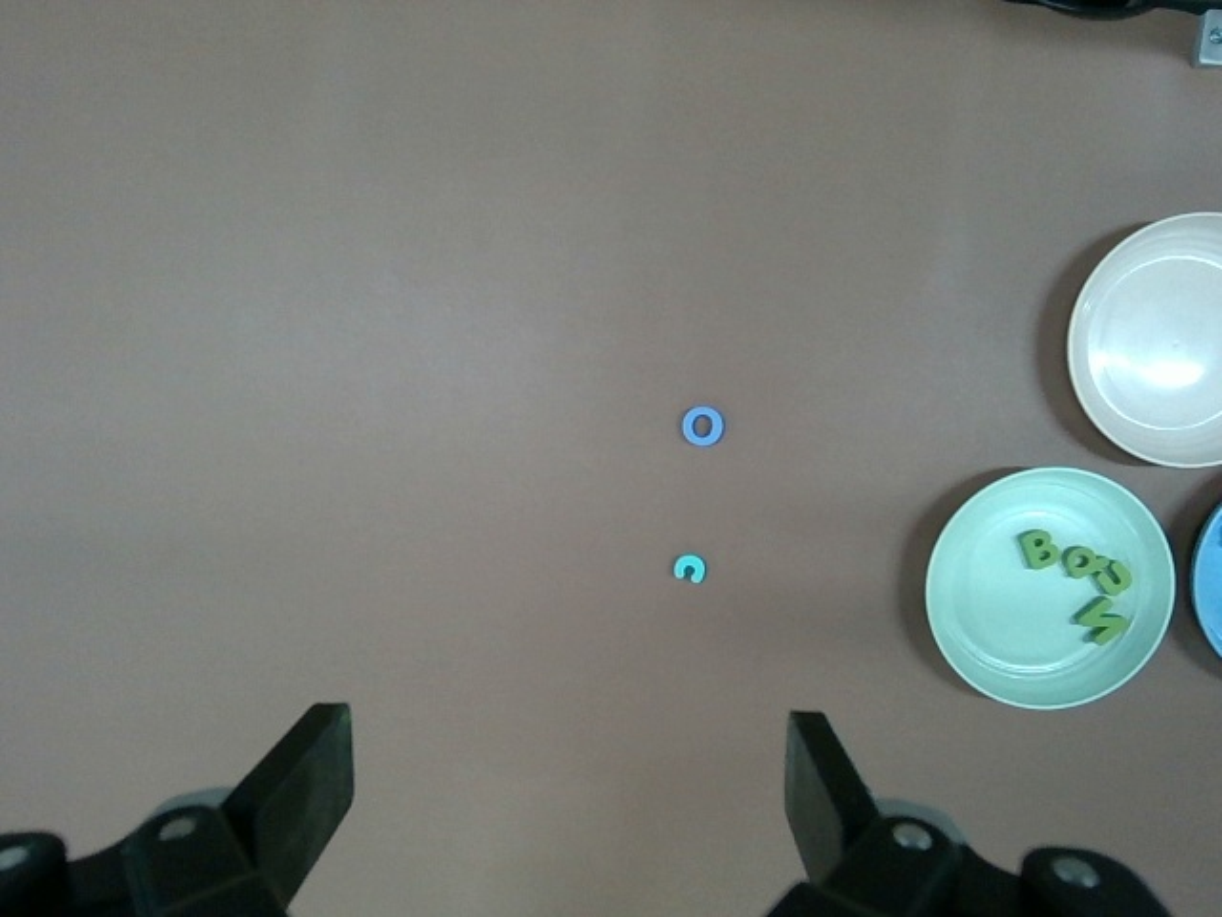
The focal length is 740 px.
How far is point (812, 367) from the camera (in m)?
0.609
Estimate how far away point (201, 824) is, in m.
0.105
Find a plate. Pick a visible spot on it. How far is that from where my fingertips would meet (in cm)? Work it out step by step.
Where the fingertips would meet: pixel (570, 746), depth ≈ 16.4 cm
Plate: pixel (1028, 631), depth ≈ 61.4 cm
Ahead = object depth − fingertip depth = 61.4 − 16.4 = 45.0 cm
Right of the fingertips ≈ 35.4 cm
Down from the fingertips ≈ 7.5 cm
Distance = √(ahead² + right² + down²) = √(45.0² + 35.4² + 7.5²) = 57.7 cm
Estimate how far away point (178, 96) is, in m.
0.608
